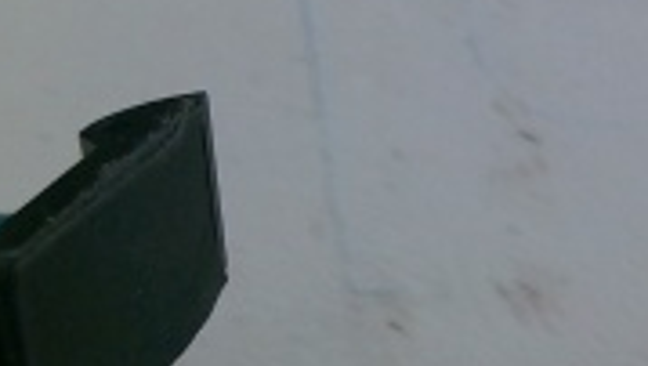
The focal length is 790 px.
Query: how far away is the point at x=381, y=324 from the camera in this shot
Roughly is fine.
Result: About 0.19 metres.
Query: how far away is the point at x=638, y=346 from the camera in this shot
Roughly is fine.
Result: About 0.18 metres.
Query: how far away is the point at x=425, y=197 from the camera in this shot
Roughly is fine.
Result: About 0.21 metres.
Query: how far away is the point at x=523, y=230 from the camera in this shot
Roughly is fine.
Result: About 0.20 metres.
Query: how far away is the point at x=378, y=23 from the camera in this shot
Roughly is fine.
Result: About 0.26 metres.
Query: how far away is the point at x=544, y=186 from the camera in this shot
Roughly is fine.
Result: About 0.22 metres.
